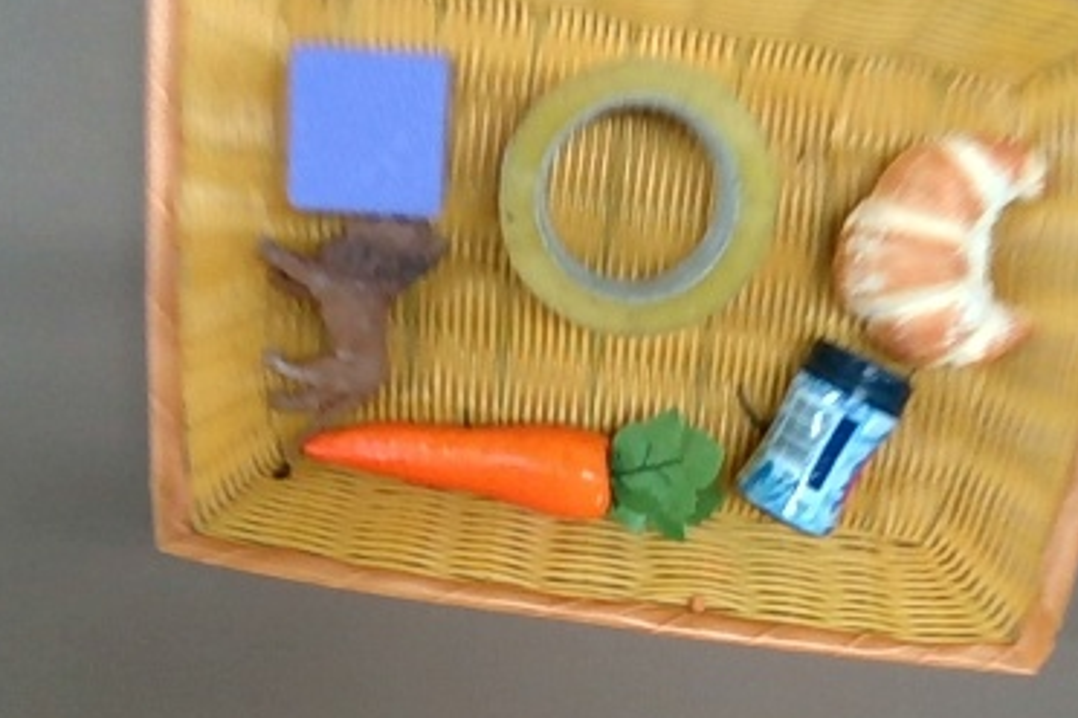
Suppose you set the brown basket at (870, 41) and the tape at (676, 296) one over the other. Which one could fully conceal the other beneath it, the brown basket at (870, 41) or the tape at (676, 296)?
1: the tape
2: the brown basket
2: the brown basket
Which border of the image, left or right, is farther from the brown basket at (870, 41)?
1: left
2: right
1: left
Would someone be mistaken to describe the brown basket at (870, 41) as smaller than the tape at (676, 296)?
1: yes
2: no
1: yes
